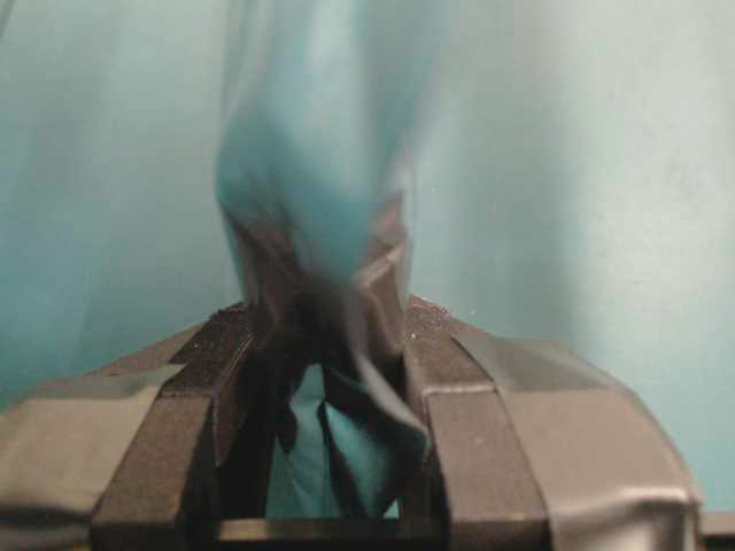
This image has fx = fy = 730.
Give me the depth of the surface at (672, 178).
7.6 inches from the camera.
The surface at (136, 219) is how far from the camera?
Estimated at 7.6 inches.
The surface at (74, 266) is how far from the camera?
It's 7.4 inches away.
